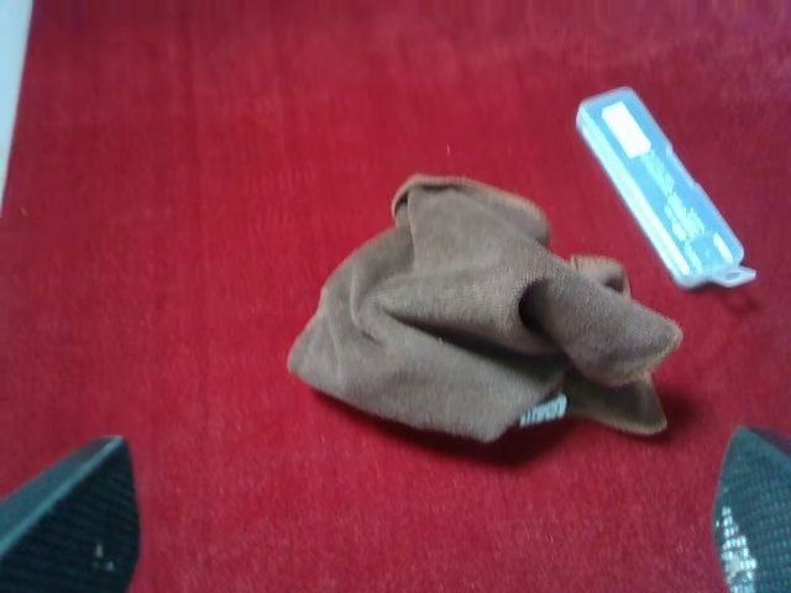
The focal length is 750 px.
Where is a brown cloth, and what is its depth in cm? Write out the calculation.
Location: (451, 324)
Edge pixels: (338, 267), (649, 377)
Size in pixels = √((649 - 338)² + (377 - 267)²) = 330 px
Actual size ≈ 15.0 cm
Distance = focal length × actual size / size in pixels = 750 × 15.0 / 330 = 34.1 cm
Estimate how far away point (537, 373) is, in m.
0.341
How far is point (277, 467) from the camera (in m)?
0.378
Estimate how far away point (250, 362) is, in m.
0.407
